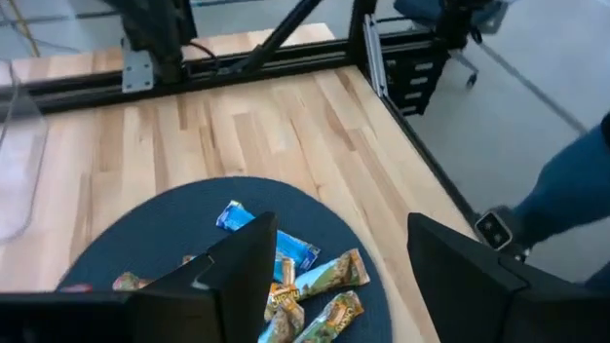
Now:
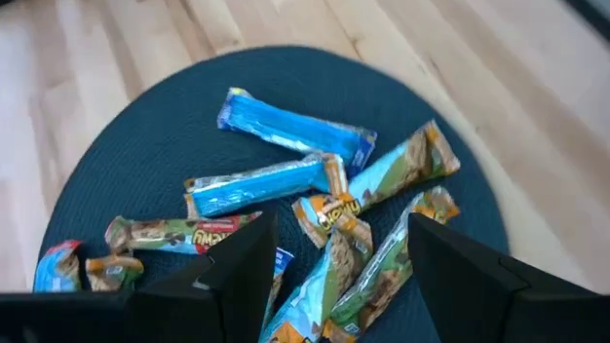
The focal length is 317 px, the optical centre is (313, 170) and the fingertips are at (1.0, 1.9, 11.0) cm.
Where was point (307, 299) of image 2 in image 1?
out of view
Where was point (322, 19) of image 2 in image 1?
[299, 168]
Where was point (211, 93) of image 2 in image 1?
[216, 200]
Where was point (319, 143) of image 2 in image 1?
[282, 248]
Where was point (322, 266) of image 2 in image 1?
[266, 332]
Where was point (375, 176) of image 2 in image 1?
[313, 277]
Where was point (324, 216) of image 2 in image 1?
[275, 298]
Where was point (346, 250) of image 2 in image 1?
[284, 323]
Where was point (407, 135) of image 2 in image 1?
[338, 255]
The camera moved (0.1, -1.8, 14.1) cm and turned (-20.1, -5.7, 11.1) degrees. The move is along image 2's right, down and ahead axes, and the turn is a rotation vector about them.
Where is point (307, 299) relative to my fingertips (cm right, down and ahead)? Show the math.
In image 1: out of view, so can't triangulate
Estimated depth ≈ 21.4 cm
Right of the camera = (x − centre x) × depth ÷ focal length = (307 − 313) × 21.4 ÷ 317 = -0.4 cm
Down from the camera = (y − centre y) × depth ÷ focal length = (299 − 170) × 21.4 ÷ 317 = 8.7 cm
Offset = (right, down, depth) − fingertips = (-0.4, 8.7, 21.4) − (1.0, 1.9, 11.0) = (-1.4, 6.8, 10.4) cm
Between the fingers? no
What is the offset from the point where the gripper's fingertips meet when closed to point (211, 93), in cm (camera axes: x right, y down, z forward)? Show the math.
In image 1: (216, 200)
Lens distortion: small
Corrected for the turn = (216, 200) rotated by (20.1, 5.7, -11.1) degrees = (245, 104)
Shift in x = 245 − 211 = 34 px
Pixels from centre = 245 − 313 = -68 px
Depth = (focal length × move right − pixels from centre × move ahead) ÷ shift = (317 × 0.1 − (-68) × 14.1) ÷ 34 = (31.7 − (-958.8)) ÷ 34 = 990.5 ÷ 34 = 29.1 cm
Right of the camera = (x − centre x) × depth ÷ focal length = (211 − 313) × 29.1 ÷ 317 = -9.4 cm
Down from the camera = (y − centre y) × depth ÷ focal length = (93 − 170) × 29.1 ÷ 317 = -7.1 cm
Offset = (right, down, depth) − fingertips = (-9.4, -7.1, 29.1) − (1.0, 1.9, 11.0) = (-10.4, -9.0, 18.1) cm
Between the fingers? no
